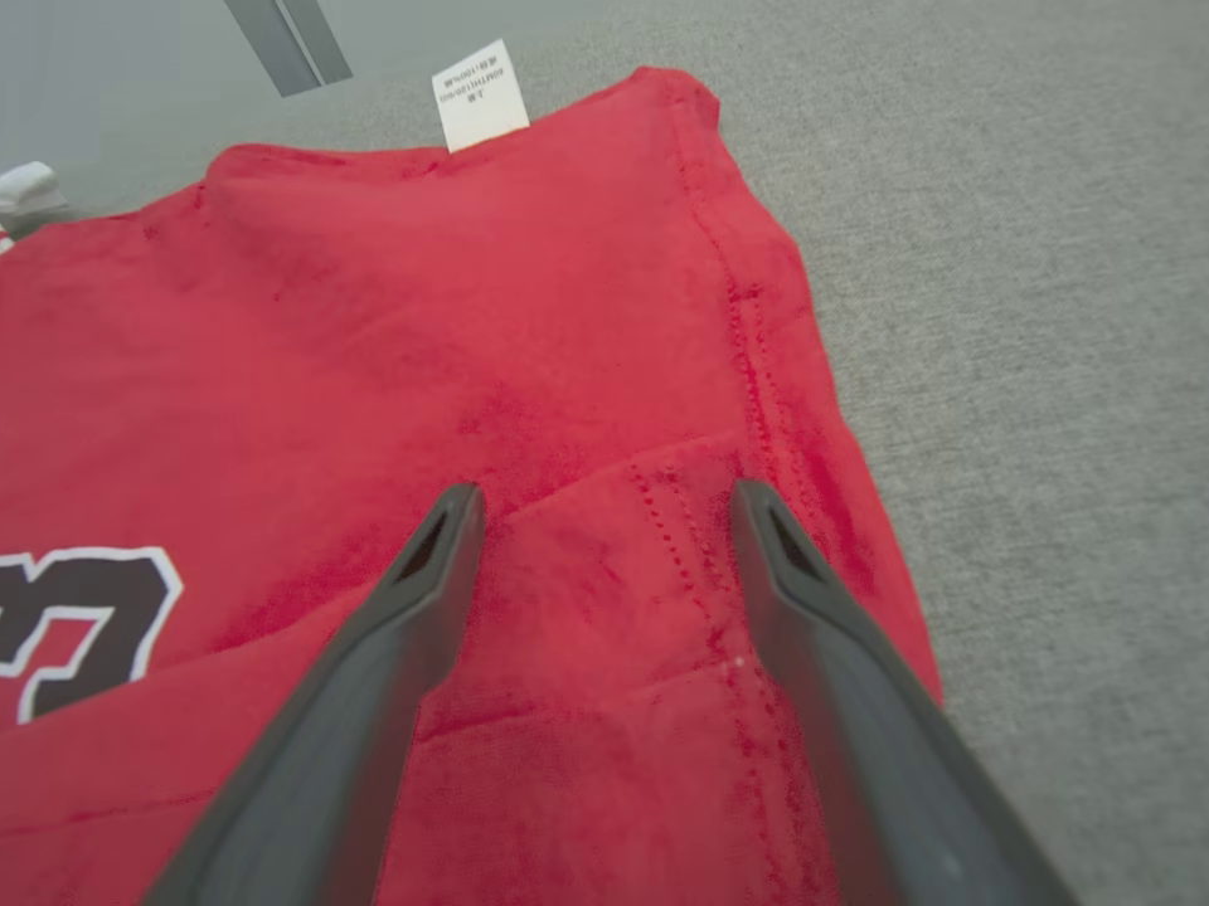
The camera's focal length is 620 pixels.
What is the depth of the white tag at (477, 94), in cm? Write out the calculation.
Actual size ≈ 2.6 cm
Opposite edges: (438, 109), (516, 81)
Size in pixels = √((516 − 438)² + (109 − 81)²) = 83 px
Depth = focal length × actual size / size in pixels = 620 × 2.6 / 83 = 19.4 cm
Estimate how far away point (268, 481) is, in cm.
13.8
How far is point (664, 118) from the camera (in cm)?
17.4
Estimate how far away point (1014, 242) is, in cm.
13.9
